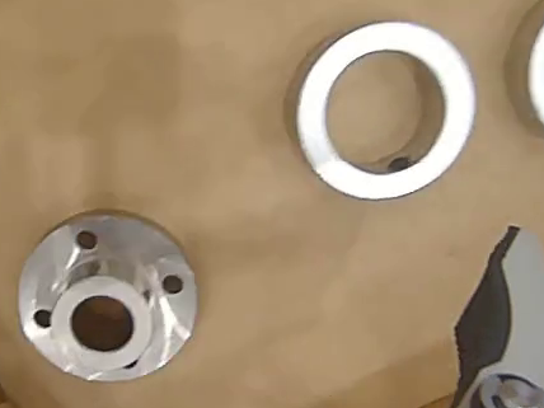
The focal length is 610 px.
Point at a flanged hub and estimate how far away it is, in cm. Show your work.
Position in the image: (106, 313)
Edge pixels: (19, 297), (196, 297)
Size in the image = 196 - 19 = 177 px
True size ≈ 5.5 cm
Depth = focal length · true size / size in the image = 610 · 5.5 / 177 = 19.0 cm
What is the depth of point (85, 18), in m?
0.176
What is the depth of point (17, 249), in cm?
19.3
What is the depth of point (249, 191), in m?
0.190
